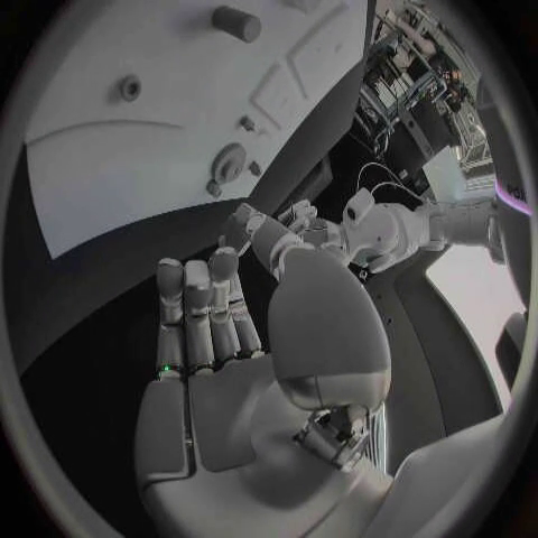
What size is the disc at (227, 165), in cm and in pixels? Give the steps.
True size ≈ 5.8 cm
Edge pixels: (214, 179), (244, 149)
Size in the image = sqrt((244 - 214)^2 + (179 - 149)^2) = 42 px
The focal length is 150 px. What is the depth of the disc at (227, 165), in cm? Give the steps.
Depth = focal length * true size / size in the image = 150 * 5.8 / 42 = 20.7 cm
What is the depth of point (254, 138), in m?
0.213
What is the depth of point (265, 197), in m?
0.507
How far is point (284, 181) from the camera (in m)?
0.515
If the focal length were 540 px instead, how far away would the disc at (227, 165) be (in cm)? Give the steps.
Depth = focal length * true size / size in the image = 540 * 5.8 / 42 = 74.6 cm
